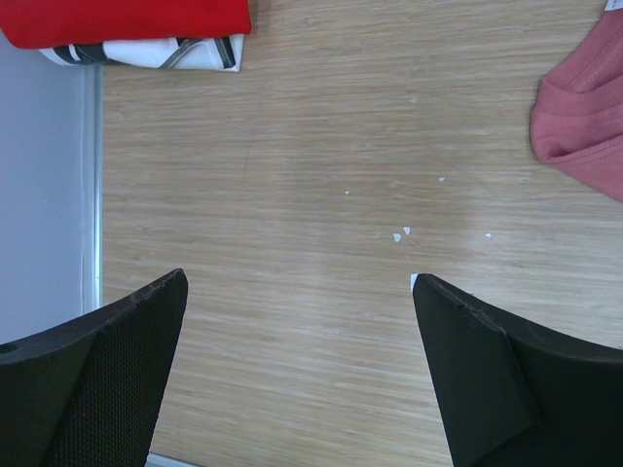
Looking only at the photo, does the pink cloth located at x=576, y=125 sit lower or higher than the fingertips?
higher
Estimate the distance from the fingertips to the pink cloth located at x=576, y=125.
about 254 mm
